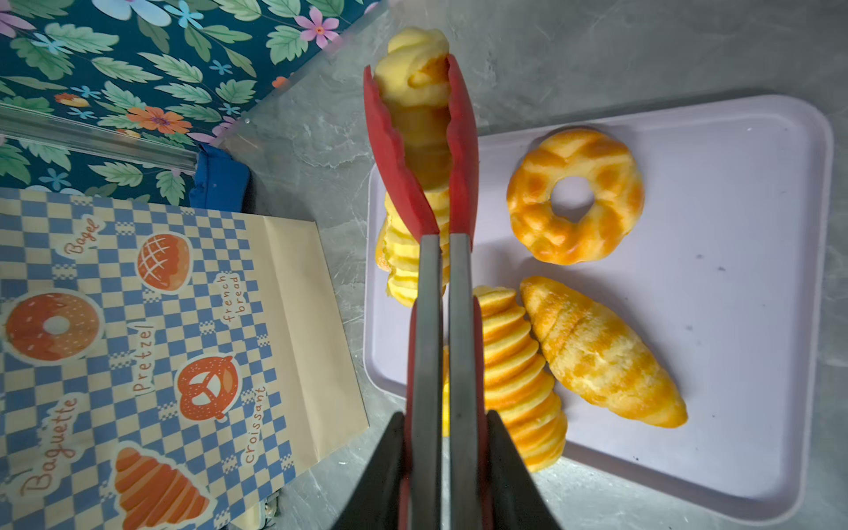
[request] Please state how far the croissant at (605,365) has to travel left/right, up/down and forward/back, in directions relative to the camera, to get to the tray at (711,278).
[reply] Right by 8.0 centimeters, up by 5.7 centimeters and forward by 0.5 centimeters
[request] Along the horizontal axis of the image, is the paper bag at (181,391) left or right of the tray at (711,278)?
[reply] Left
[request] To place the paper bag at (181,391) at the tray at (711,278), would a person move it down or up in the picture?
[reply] Up
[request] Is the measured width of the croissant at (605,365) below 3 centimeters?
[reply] No
